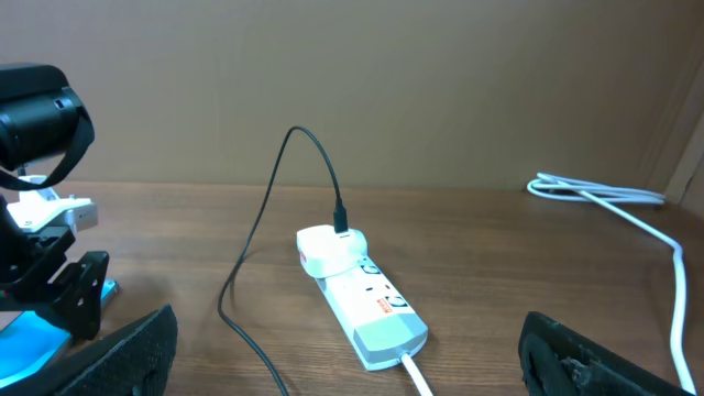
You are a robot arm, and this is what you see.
Question: how far ahead of the gripper tips is the socket at column 358, row 292 along its axis
Answer: 20.8 cm.

Question: Left/right offset of the socket at column 358, row 292 with respect to the end effector?
Answer: 0.8 cm right.

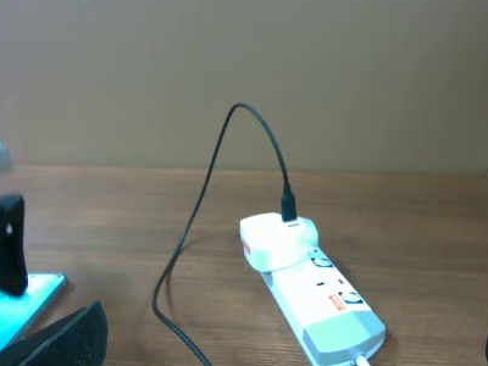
Question: how far ahead of the gripper tips is the socket at column 314, row 293 along its axis
Answer: 20.1 cm.

Question: Left/right offset of the socket at column 314, row 293 with respect to the end effector?
Answer: 1.3 cm right.

